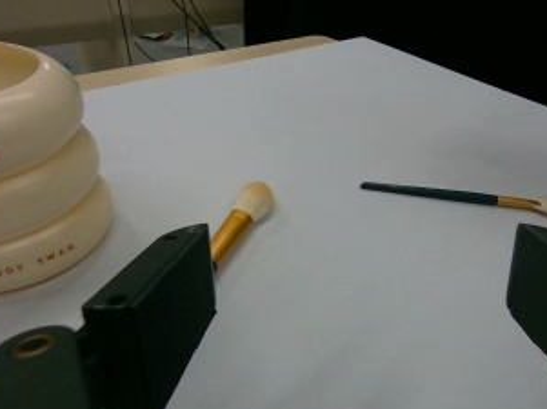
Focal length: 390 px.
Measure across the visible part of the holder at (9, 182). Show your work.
Real size ≈ 12.0 cm
Opposite edges: (29, 49), (29, 284)
Apparent size = 284 − 49 = 235 px
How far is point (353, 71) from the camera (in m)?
0.514
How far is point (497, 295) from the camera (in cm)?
24.3
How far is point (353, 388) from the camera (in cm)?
18.5
